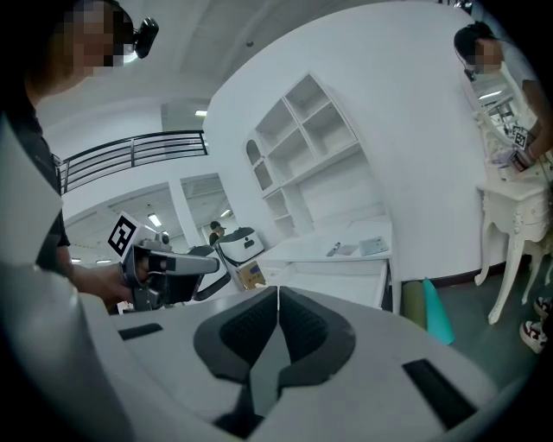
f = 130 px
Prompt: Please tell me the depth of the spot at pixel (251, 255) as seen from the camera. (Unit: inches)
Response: 67.3 inches.

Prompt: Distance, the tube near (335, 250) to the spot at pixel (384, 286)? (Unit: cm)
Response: Just about 29.9 centimeters.

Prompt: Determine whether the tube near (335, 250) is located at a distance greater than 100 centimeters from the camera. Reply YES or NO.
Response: NO

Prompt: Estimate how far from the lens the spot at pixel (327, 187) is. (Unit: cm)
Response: The spot at pixel (327, 187) sits about 108.7 centimeters away.

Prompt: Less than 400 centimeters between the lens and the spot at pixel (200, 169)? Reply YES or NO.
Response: YES

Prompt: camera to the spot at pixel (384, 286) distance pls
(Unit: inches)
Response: Maybe 13.7 inches.

